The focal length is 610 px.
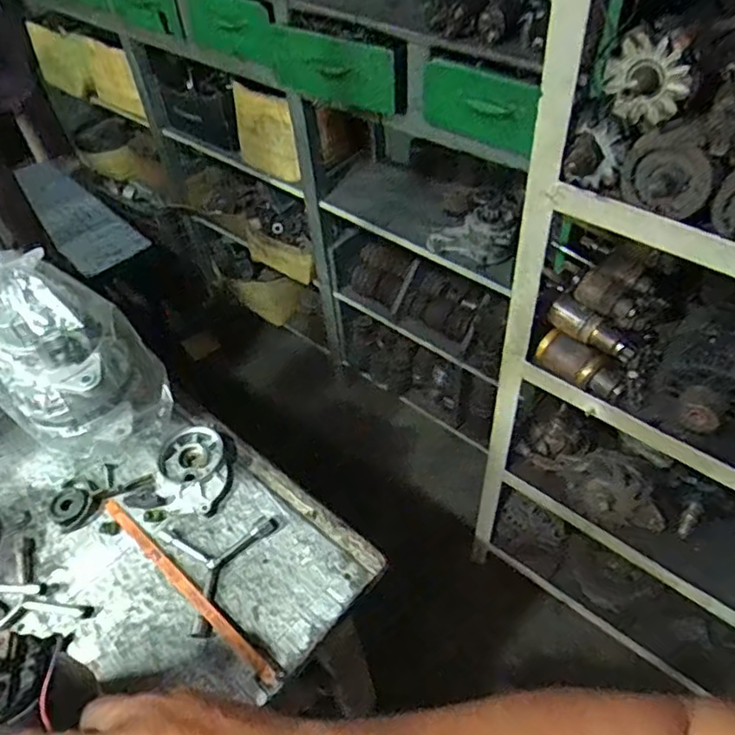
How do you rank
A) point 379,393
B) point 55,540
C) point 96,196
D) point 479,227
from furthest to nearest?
point 96,196, point 379,393, point 479,227, point 55,540

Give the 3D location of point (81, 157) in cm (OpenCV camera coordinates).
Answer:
(-99.6, -73.1, 212.0)

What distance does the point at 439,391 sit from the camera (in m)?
1.723

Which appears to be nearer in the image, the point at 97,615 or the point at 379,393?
the point at 97,615

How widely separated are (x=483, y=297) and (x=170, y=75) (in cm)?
105.1

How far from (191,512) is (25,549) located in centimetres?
19.4

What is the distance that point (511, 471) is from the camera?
4.028 feet

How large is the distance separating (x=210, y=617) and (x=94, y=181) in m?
1.924

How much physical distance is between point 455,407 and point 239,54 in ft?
3.364

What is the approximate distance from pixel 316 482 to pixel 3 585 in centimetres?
162.2

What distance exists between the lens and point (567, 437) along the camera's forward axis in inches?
45.54

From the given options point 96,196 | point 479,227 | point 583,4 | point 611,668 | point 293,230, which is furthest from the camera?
point 96,196

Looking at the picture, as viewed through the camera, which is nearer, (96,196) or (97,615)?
(97,615)

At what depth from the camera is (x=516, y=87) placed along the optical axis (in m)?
0.858

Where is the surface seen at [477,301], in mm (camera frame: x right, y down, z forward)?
(260, -157, 1444)

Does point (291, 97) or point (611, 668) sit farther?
point (611, 668)

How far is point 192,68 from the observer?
1.605 m

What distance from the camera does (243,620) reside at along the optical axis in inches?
25.16

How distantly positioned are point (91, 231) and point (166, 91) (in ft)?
1.500

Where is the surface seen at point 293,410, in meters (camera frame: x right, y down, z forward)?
(-0.265, 0.153, 2.178)

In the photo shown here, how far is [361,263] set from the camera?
160.4cm

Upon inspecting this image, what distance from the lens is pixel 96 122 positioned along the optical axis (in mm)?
2036

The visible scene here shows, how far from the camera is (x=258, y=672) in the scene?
0.600 meters
